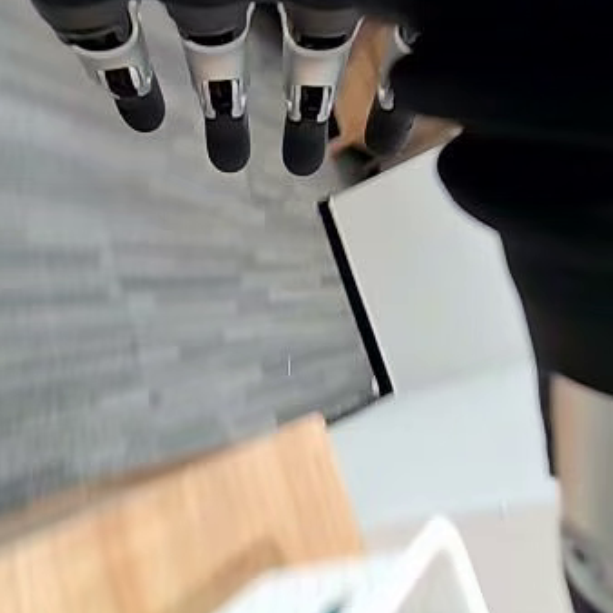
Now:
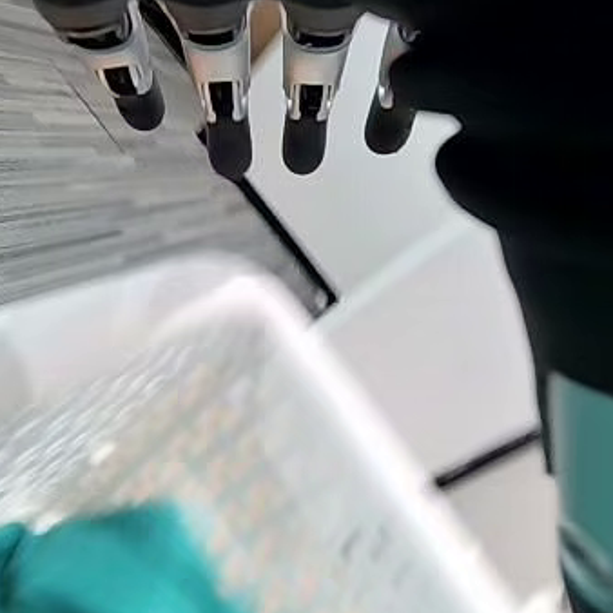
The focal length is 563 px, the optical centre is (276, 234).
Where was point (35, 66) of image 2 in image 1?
hidden
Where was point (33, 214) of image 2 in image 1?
[183, 246]
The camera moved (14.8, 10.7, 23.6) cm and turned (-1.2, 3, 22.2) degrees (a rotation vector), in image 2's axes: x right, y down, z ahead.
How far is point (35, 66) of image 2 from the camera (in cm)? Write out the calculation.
Same point in image 1: hidden, so can't triangulate
Depth ≈ 109.9 cm
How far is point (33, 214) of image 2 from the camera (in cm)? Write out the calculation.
Same point in image 1: (183, 246)
Lens distortion: small
Corrected for the turn = (183, 246) rotated by (1.2, -3, -22.2) degrees = (163, 275)
Shift in x = 163 − 33 = 130 px
Pixels from centre = 163 − 276 = -113 px
Depth = (focal length × move right − pixels from centre × move ahead) / shift = (563 × 14.8 − (-113) × 23.6) / 130 = (8332.4 − (-2666.8)) / 130 = 10999.2 / 130 = 84.6 cm
